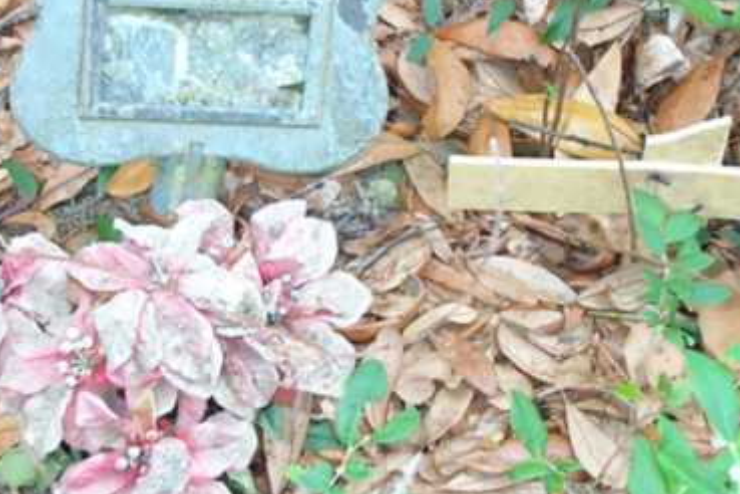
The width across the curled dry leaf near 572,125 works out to 0.9 inches.
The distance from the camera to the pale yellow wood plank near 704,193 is 36.0 inches.
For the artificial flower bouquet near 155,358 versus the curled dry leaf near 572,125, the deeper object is the curled dry leaf.
